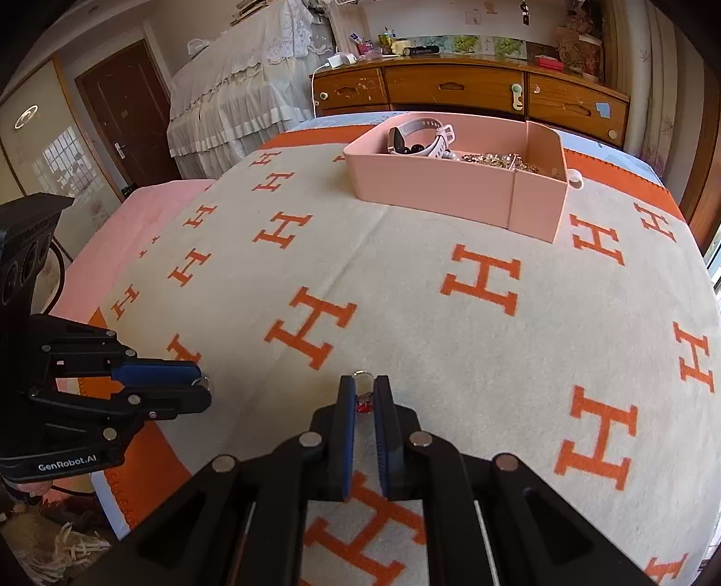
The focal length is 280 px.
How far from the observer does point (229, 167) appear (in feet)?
4.767

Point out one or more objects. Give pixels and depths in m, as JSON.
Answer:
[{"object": "red stone", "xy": [364, 407], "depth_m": 0.124}]

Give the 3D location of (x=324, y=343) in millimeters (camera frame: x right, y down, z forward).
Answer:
(-20, 28, 155)

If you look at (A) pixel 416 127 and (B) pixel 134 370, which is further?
(A) pixel 416 127

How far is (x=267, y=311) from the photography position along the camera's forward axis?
18.0cm

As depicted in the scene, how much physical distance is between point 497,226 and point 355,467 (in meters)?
0.179

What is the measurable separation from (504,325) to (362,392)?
0.082 metres

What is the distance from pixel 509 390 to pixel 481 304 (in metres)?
0.052

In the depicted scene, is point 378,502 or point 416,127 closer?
point 378,502

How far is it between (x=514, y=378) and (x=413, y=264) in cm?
9.4

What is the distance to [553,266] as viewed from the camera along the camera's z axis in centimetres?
15.2

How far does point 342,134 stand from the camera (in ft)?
1.256

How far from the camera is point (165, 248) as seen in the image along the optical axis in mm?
297

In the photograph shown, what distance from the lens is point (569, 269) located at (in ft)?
0.482

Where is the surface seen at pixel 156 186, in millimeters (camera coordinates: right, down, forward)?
(-1099, -597, 1153)

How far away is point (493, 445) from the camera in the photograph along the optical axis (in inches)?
3.93

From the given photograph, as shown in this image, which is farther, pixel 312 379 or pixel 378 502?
pixel 312 379

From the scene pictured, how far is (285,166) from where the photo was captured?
347mm
